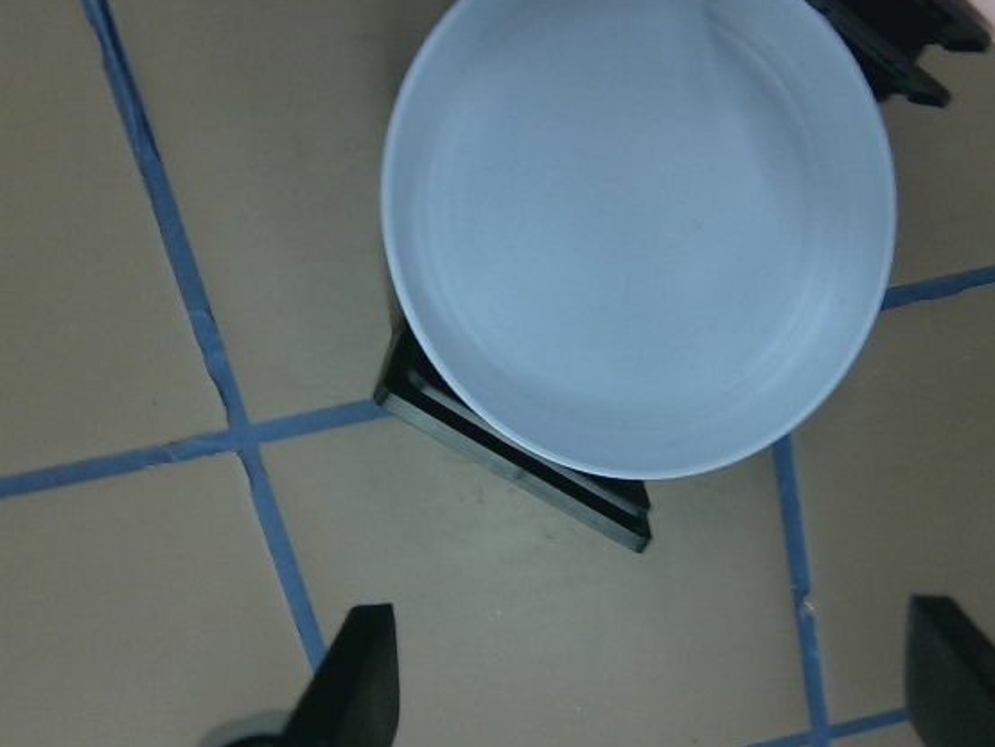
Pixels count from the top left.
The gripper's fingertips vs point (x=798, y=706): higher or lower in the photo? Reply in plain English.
In the photo, the gripper's fingertips appear higher than point (x=798, y=706).

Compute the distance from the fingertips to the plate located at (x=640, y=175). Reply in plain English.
I estimate 21.3cm.

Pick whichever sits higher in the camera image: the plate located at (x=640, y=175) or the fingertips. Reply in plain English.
The plate located at (x=640, y=175) is higher in the camera image.

